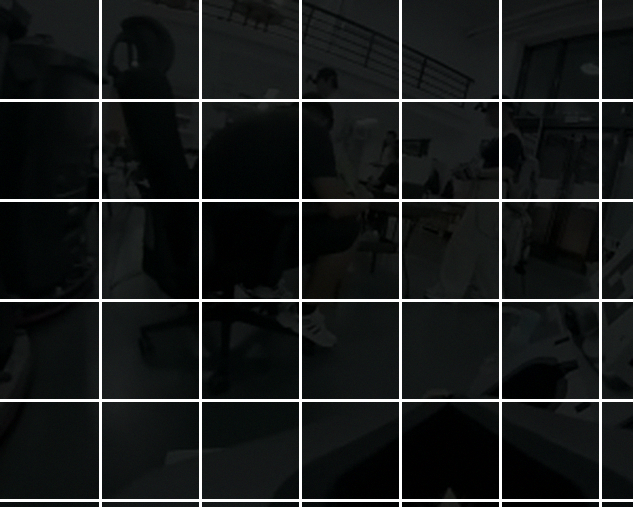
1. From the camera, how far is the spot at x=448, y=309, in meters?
2.007
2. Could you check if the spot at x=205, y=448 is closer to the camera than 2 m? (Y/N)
Y.
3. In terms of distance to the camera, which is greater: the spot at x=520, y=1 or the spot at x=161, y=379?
spot at x=520, y=1
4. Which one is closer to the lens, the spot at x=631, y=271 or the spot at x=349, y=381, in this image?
spot at x=631, y=271
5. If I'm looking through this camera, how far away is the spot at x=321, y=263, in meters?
1.241
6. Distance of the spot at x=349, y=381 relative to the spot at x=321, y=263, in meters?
0.469
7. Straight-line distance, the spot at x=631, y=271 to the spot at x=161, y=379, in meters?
1.292
